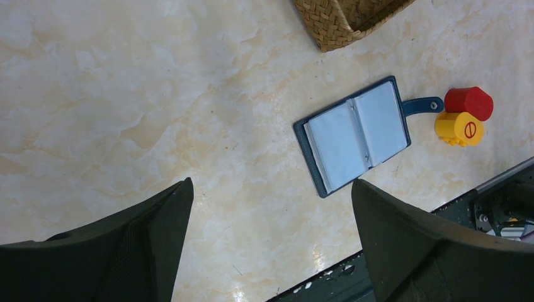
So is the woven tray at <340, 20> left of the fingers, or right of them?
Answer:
right
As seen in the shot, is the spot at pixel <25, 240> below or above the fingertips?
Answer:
below
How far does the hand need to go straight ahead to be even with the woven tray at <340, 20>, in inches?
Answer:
7.1 in
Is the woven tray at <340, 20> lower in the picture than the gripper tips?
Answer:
no
